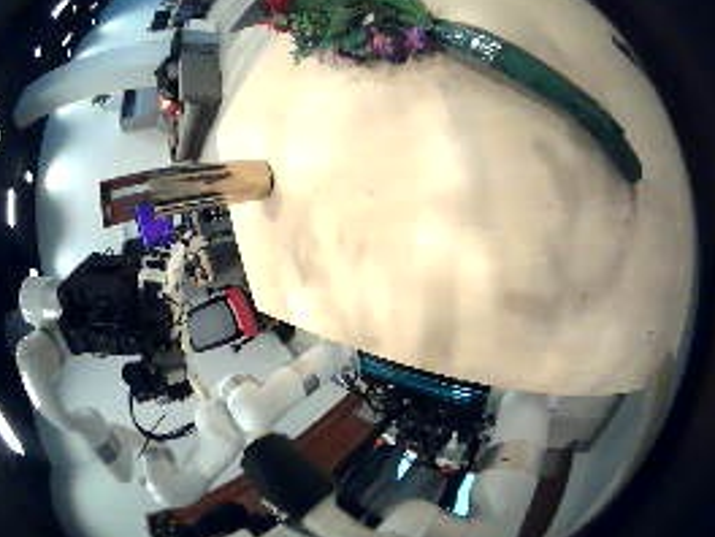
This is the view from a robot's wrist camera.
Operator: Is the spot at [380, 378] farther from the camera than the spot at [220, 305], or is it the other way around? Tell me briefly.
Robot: Farther: the spot at [220, 305]
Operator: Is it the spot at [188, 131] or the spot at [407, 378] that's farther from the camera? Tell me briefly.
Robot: Farther: the spot at [188, 131]
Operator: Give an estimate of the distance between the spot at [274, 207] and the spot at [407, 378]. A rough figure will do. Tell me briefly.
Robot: About 527 millimeters apart.
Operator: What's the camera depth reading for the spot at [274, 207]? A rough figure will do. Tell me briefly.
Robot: Depth: 481 millimeters.
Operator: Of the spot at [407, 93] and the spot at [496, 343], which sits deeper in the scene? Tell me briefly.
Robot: The spot at [496, 343] is farther.
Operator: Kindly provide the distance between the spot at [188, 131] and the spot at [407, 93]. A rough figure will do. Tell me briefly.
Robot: Approximately 3453 millimeters.
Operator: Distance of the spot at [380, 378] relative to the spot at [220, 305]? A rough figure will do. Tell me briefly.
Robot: approx 1879 millimeters
